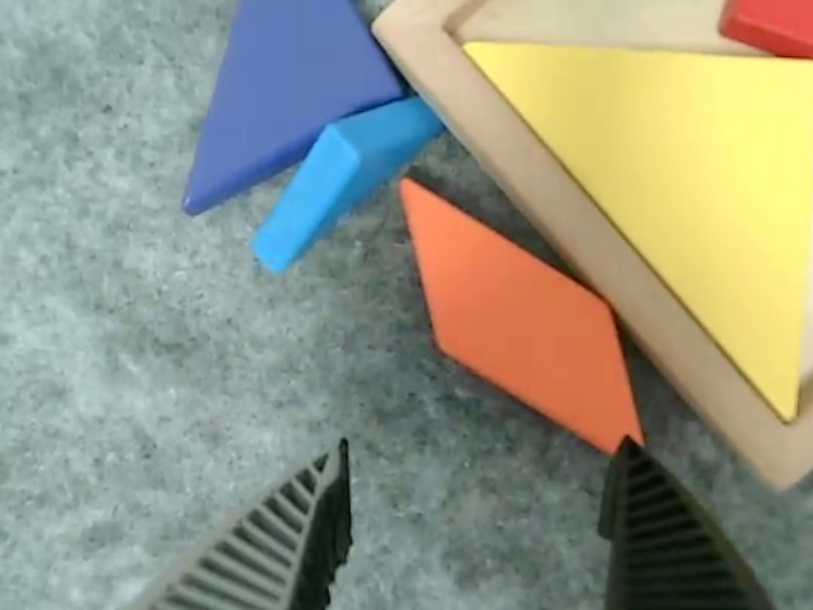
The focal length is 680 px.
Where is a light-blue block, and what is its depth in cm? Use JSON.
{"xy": [366, 147], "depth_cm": 12.3}
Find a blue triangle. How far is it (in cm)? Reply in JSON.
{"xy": [305, 66], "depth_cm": 13.4}
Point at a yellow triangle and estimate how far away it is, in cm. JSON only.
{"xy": [693, 147], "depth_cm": 13.2}
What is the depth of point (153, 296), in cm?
14.6
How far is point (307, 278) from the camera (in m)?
0.14
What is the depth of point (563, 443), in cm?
14.5
